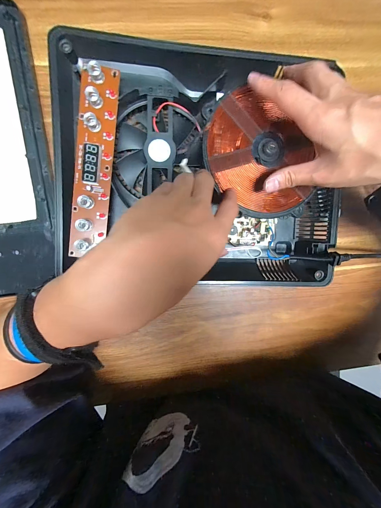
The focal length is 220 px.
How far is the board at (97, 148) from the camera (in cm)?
23.7
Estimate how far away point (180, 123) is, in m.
0.24
